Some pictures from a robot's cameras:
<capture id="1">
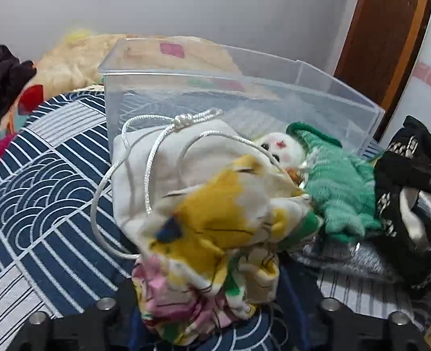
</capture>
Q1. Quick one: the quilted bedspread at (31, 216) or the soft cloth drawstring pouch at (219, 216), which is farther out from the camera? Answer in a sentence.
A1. Of the soft cloth drawstring pouch at (219, 216) and the quilted bedspread at (31, 216), the one farther from the camera is the quilted bedspread.

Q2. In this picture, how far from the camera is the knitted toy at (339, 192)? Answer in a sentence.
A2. The distance from the camera to the knitted toy at (339, 192) is 0.116 m.

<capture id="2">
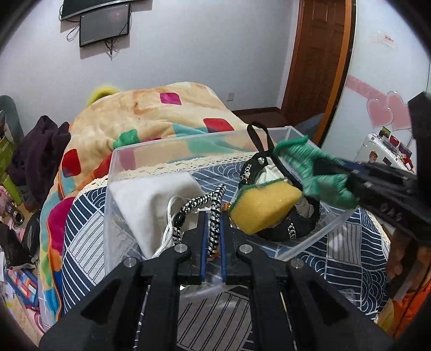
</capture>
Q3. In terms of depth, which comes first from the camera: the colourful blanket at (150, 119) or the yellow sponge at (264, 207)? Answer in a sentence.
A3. Comparing the colourful blanket at (150, 119) with the yellow sponge at (264, 207), the nearer to the camera is the yellow sponge.

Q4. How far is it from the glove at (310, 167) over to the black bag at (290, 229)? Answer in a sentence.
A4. The black bag at (290, 229) lies at a distance from the glove at (310, 167) of about 0.066 m.

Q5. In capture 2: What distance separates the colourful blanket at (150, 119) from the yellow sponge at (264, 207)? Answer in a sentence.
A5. The real-world distance between the colourful blanket at (150, 119) and the yellow sponge at (264, 207) is approximately 0.499 m.

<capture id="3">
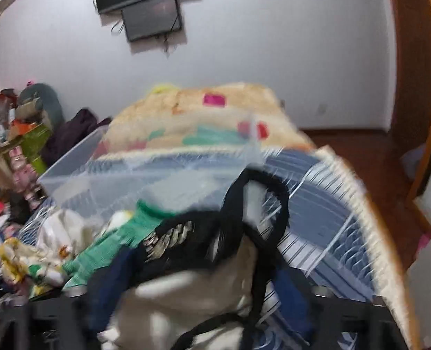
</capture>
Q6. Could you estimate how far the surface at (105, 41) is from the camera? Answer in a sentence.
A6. Looking through the camera, the surface at (105, 41) is about 1.210 m away.

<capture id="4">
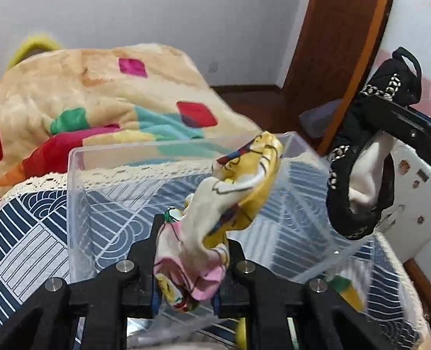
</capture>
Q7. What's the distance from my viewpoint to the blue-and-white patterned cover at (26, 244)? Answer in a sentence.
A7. The z-distance from the camera to the blue-and-white patterned cover at (26, 244) is 0.164 m.

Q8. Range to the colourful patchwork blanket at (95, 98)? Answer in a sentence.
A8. The distance from the camera to the colourful patchwork blanket at (95, 98) is 0.481 m.

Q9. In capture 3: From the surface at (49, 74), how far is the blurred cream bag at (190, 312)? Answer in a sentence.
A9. The vector from the surface at (49, 74) to the blurred cream bag at (190, 312) has a length of 2.011 m.

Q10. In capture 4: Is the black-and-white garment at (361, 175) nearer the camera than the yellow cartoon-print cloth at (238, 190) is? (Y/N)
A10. N.

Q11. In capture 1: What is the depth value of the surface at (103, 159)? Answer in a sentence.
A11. The surface at (103, 159) lies at roughly 0.175 m from the camera.

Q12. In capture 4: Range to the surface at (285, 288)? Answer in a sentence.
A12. The picture puts the surface at (285, 288) at a depth of 0.075 m.

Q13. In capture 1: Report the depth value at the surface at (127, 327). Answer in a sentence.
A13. The camera depth at the surface at (127, 327) is 0.066 m.

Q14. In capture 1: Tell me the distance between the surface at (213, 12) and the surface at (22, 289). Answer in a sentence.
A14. A straight line from the surface at (213, 12) to the surface at (22, 289) would be 1.719 m long.

